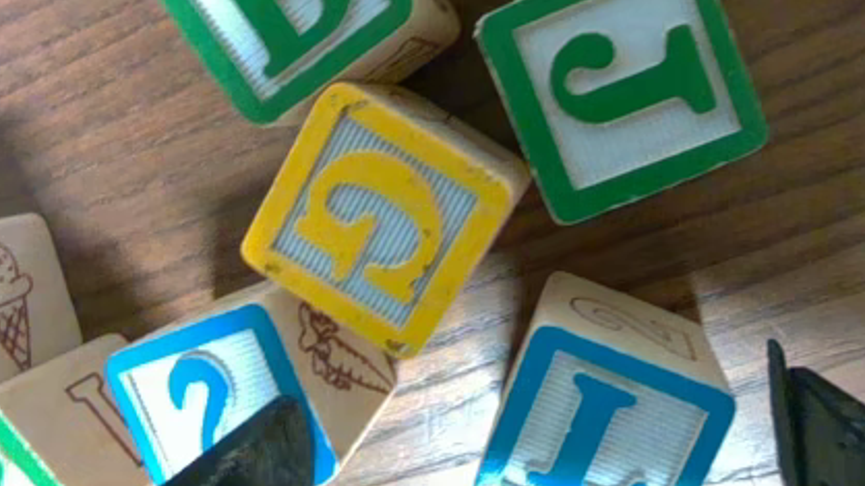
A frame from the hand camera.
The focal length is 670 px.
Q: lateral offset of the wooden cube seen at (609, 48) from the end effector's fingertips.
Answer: right 1.1 centimeters
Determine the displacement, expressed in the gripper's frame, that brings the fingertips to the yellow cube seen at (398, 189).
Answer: left 1.7 centimeters / up 3.4 centimeters / forward 1.3 centimeters
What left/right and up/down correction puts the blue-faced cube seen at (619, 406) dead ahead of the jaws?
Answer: right 1.4 centimeters / up 0.7 centimeters
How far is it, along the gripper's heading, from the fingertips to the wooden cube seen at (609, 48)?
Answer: 1.5 centimeters
